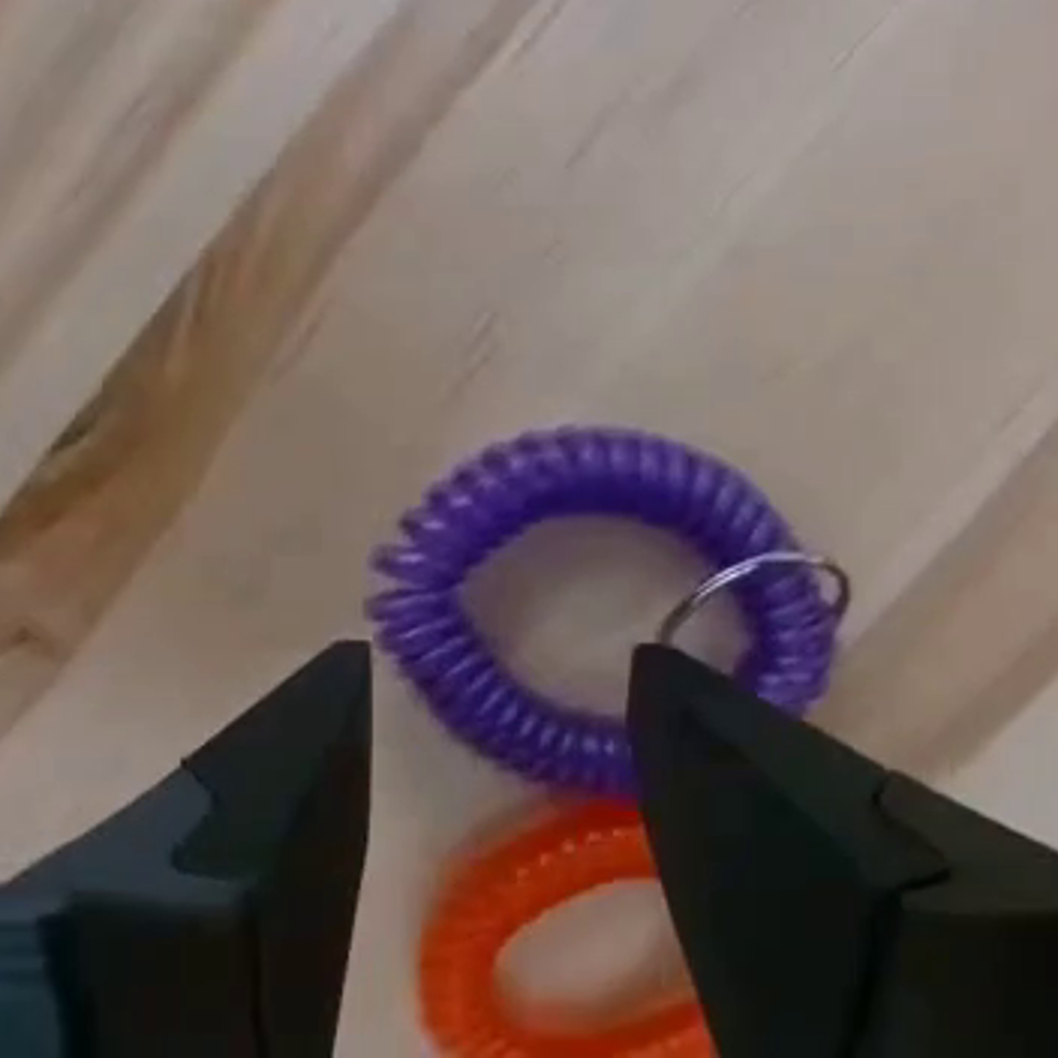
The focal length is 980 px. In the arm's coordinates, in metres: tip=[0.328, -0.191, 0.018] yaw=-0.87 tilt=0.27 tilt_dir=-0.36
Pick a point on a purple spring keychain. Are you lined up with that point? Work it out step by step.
Purple spring keychain: at (452, 578)
Where the gripper would land: (503, 679)
Error right in the picture ~ -0.005 m
Error up in the picture ~ 0.012 m
Picture right, in the arm's axes = (cos(yaw), sin(yaw)) = (cos(-0.87), sin(-0.87)) = (0.645, -0.764)
Picture up, in the arm's axes = (-sin(yaw), cos(yaw)) = (0.764, 0.645)
Move = error right * picture right + error up * picture up = -0.005 * (0.645, -0.764) + 0.012 * (0.764, 0.645) = (0.006, 0.012) m
Target = tip + move = (0.328, -0.191) + (0.006, 0.012) = (0.334, -0.179) m
Distance to move = sqrt(0.006**2 + 0.012**2) = 0.013 m
Lined up (within 0.02 m)? 0.013 < 0.02, so yes
